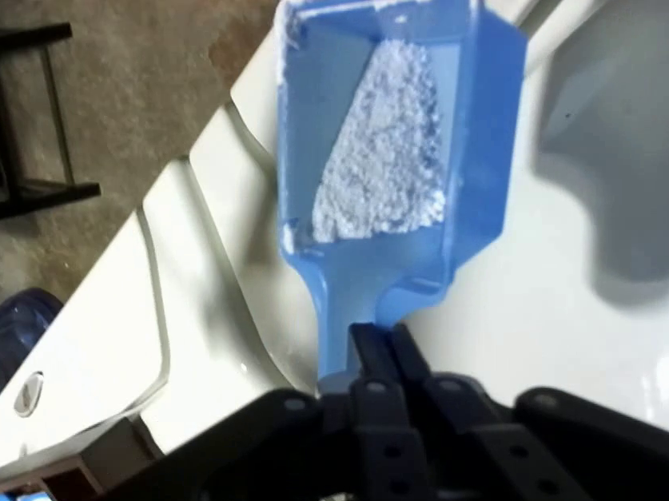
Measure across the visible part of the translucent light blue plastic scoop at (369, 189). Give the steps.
Actual size ≈ 6.4 cm
Opposite edges: (279, 189), (507, 189)
Apparent size = 507 − 279 = 228 px
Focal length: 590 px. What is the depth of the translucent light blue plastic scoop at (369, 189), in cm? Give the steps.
Distance = focal length × actual size / apparent size = 590 × 6.4 / 228 = 16.6 cm
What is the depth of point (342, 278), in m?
0.169
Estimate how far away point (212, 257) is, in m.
0.398
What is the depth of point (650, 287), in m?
0.239
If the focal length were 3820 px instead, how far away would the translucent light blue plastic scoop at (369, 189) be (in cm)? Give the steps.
Distance = focal length × actual size / apparent size = 3820 × 6.4 / 228 = 107.2 cm
